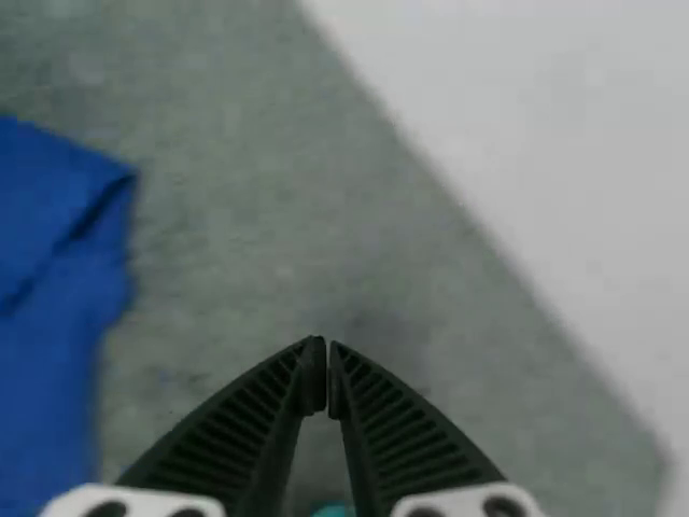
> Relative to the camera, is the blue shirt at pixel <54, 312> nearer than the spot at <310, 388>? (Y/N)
N
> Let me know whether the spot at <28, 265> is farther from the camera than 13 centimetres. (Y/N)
Y
